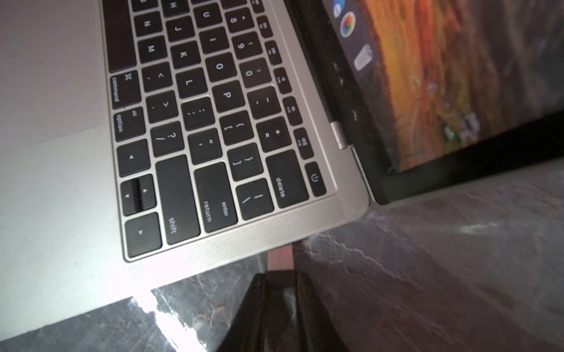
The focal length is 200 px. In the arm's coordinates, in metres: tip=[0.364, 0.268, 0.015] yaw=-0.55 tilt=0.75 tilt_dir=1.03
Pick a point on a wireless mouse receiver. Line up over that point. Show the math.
Wireless mouse receiver: at (280, 258)
Spot straight below the gripper: (279, 284)
Error right in the image ~ 0.001 m
Error up in the image ~ 0.012 m
Image right, in the arm's axes = (cos(yaw), sin(yaw)) = (cos(-0.55), sin(-0.55)) = (0.853, -0.523)
Image up, in the arm's axes = (-sin(yaw), cos(yaw)) = (0.523, 0.853)
Move = error right * image right + error up * image up = 0.001 * (0.853, -0.523) + 0.012 * (0.523, 0.853) = (0.007, 0.010) m
Goal = tip + move = (0.364, 0.268) + (0.007, 0.010) = (0.371, 0.278) m
Distance to move = sqrt(0.007**2 + 0.010**2) = 0.012 m
Lined up before the move (within 0.02 m)? 0.012 < 0.02, so yes
